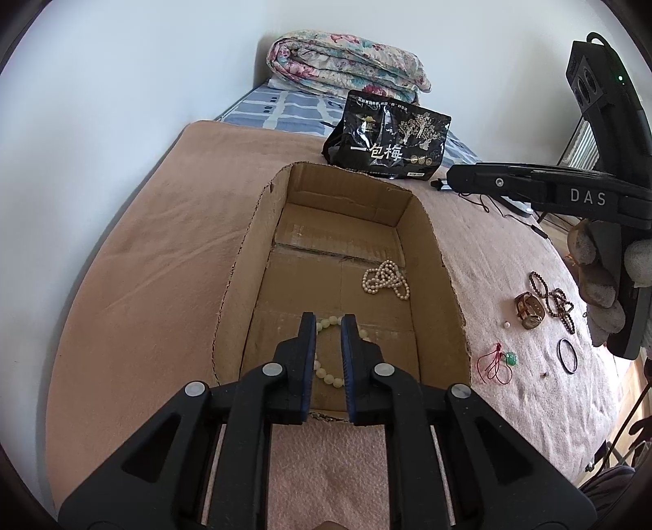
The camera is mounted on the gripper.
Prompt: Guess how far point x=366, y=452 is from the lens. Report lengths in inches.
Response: approx. 6.0 inches

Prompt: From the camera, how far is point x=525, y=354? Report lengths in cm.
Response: approx. 24.1 centimeters

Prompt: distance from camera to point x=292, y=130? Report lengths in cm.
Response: approx. 55.5 centimeters

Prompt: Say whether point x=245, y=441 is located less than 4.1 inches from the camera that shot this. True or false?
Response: true

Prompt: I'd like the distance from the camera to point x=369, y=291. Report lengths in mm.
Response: approx. 253 millimeters

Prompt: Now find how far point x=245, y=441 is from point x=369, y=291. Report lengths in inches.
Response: approx. 8.5 inches

